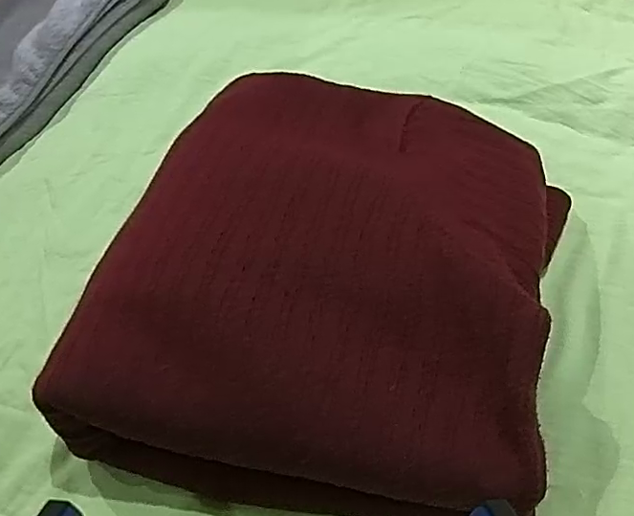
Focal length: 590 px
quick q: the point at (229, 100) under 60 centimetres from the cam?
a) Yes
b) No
a) Yes
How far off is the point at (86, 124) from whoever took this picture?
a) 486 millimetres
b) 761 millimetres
a) 486 millimetres
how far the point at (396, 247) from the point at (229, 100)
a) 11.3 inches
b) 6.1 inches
b) 6.1 inches
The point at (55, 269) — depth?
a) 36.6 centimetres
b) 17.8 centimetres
a) 36.6 centimetres
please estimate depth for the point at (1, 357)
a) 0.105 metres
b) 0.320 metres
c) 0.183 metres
b) 0.320 metres
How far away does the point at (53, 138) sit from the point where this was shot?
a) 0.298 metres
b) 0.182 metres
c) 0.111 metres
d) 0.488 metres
d) 0.488 metres
